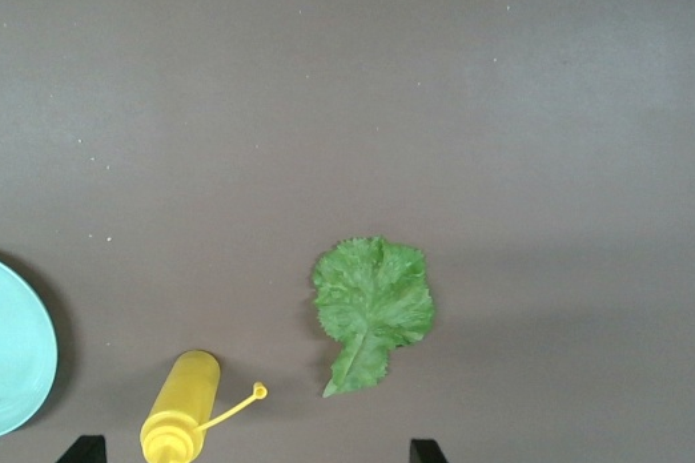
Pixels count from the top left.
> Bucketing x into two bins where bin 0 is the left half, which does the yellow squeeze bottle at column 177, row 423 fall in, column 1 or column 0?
column 0
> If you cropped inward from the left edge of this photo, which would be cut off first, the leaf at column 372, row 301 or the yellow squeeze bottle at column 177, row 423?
the yellow squeeze bottle
